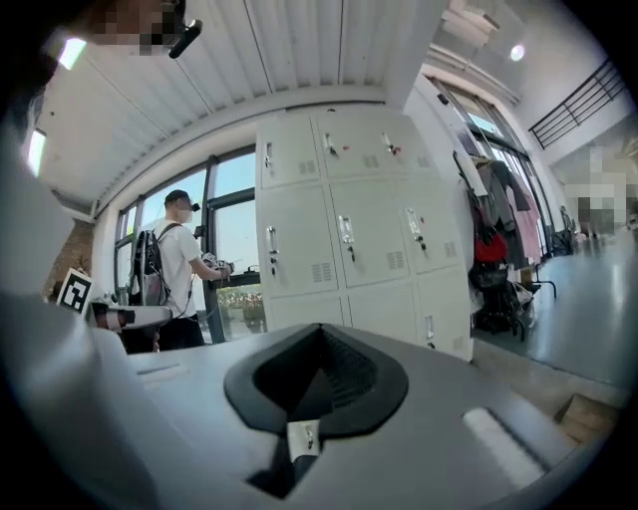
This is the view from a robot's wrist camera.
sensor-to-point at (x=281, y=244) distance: 21.9 inches
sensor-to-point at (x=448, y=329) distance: 19.8 inches
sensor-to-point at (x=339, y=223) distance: 22.3 inches
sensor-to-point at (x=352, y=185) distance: 23.1 inches
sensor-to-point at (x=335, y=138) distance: 24.4 inches
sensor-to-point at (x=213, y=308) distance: 48.2 inches
